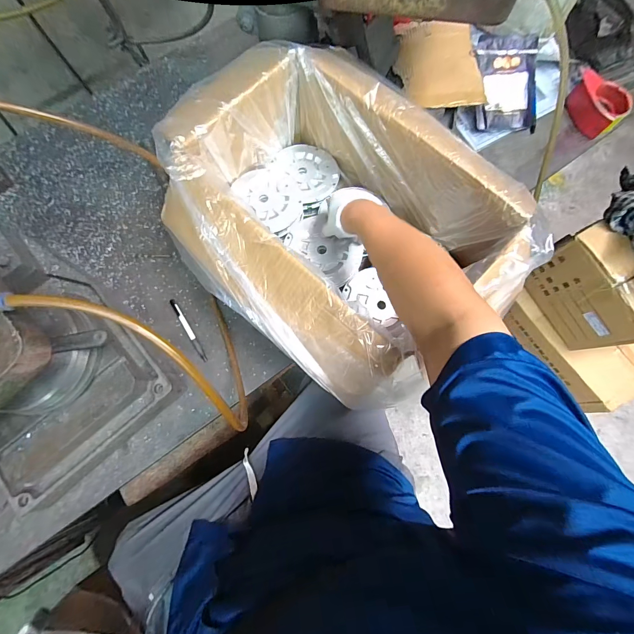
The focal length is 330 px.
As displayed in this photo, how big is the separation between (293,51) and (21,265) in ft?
1.902

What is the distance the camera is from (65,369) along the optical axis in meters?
0.490

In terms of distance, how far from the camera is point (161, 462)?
2.786 feet

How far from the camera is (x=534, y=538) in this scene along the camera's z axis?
0.544 feet

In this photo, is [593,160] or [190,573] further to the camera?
[593,160]

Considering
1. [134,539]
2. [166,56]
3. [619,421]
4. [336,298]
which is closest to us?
[336,298]

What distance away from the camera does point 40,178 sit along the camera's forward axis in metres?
0.704

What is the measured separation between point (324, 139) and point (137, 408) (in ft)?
1.931

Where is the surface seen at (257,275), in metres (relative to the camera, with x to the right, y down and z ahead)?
(-0.083, -0.058, 0.453)

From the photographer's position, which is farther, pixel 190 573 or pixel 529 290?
pixel 529 290

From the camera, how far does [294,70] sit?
0.516 metres

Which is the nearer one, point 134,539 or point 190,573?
point 190,573

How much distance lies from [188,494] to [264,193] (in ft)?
1.863

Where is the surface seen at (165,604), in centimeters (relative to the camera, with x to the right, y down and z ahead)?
(-22.3, 42.2, 48.3)

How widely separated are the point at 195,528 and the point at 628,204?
987 mm

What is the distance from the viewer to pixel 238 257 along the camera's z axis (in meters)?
0.458

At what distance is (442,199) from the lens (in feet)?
1.693

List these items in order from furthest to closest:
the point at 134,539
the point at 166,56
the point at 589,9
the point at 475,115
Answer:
the point at 589,9
the point at 166,56
the point at 475,115
the point at 134,539

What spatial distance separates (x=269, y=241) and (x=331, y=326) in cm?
13.9

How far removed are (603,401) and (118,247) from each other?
1172 millimetres

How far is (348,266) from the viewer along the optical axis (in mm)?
567

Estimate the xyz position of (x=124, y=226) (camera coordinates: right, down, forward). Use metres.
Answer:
(-0.400, -0.187, 0.679)

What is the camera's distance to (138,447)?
0.582m
